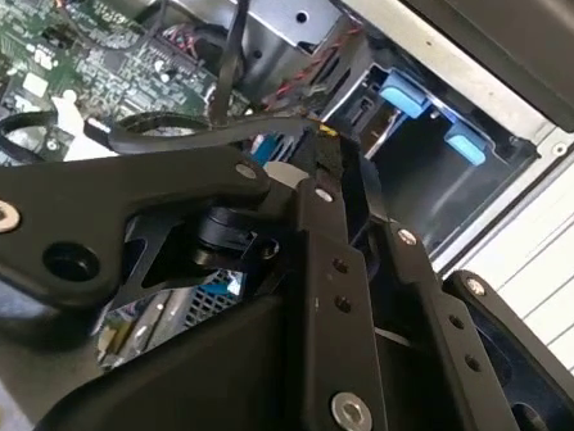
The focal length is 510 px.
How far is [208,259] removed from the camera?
4.19 inches

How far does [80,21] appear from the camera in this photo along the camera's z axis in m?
0.311

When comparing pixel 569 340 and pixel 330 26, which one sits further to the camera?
pixel 569 340

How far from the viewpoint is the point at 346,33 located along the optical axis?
0.229m

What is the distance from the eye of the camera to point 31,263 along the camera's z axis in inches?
2.63

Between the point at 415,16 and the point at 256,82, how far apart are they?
0.187m

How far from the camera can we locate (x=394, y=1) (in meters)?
0.153

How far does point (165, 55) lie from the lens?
1.035 feet

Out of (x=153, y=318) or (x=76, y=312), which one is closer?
(x=76, y=312)

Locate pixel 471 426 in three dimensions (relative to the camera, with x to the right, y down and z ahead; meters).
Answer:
(0.026, 0.030, 0.071)

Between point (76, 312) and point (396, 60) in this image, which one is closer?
point (76, 312)

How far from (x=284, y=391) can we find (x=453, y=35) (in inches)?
5.08

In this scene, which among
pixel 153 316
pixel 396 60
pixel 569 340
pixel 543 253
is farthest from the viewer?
pixel 569 340

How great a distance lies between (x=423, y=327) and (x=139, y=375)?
5.1cm

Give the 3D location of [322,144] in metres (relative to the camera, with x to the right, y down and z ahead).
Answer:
(0.011, -0.021, 0.146)

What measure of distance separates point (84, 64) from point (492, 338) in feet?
0.995

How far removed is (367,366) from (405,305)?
3.0cm

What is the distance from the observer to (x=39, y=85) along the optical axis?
33.3 cm

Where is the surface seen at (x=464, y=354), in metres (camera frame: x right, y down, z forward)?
(0.030, 0.023, 0.085)

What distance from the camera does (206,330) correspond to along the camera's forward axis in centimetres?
7.7

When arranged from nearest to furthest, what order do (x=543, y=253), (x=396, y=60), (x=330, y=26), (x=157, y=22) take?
(x=396, y=60) < (x=330, y=26) < (x=157, y=22) < (x=543, y=253)

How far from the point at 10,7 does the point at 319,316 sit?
32.3cm

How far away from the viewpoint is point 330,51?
0.235 meters
